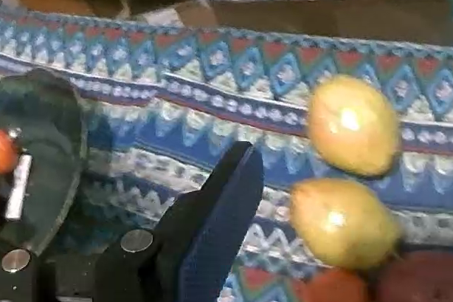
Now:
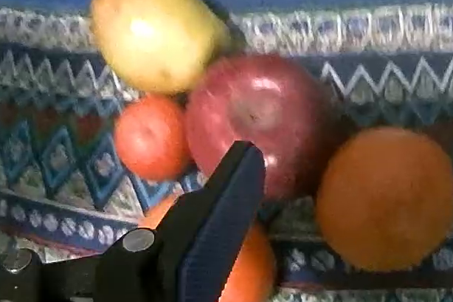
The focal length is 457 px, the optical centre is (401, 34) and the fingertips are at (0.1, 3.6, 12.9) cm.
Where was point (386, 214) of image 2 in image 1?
out of view
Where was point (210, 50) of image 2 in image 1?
[394, 244]
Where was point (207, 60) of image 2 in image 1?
[390, 250]
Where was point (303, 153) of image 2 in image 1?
out of view
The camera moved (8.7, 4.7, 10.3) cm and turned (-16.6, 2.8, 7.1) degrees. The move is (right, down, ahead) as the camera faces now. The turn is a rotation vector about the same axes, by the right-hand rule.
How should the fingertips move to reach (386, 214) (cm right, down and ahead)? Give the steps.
In image 1: out of view, so can't triangulate
Depth by eye ≈ 16.3 cm
Right of the camera ≈ -0.6 cm
Down from the camera ≈ 6.8 cm
Offset = (right, down, depth) - fingertips = (-0.6, 6.8, 16.3) - (0.1, 3.6, 12.9) = (-0.7, 3.2, 3.4) cm
Would the fingertips close on that exact spot? no
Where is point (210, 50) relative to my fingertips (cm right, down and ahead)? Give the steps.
In image 1: (394, 244)
Lens distortion: too large to triangulate
Depth by eye ≈ 21.4 cm
Right of the camera ≈ -9.6 cm
Down from the camera ≈ 0.8 cm
Offset = (right, down, depth) - fingertips = (-9.6, 0.8, 21.4) - (0.1, 3.6, 12.9) = (-9.7, -2.8, 8.5) cm
Would the fingertips close on that exact spot? no
